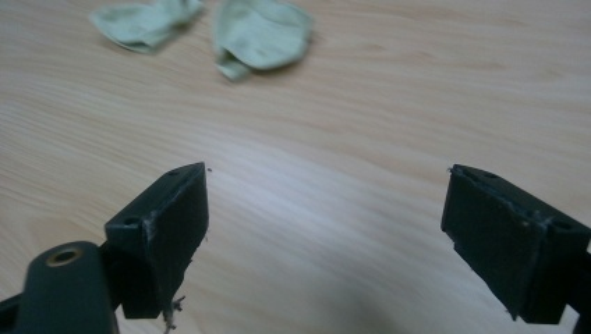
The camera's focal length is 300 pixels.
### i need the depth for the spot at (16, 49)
Around 31.6 cm.

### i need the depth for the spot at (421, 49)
Around 23.5 cm.

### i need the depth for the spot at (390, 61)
Around 23.1 cm.

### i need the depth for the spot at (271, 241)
Around 15.7 cm.

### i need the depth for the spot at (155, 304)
Around 6.7 cm.

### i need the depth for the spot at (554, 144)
Around 17.2 cm.

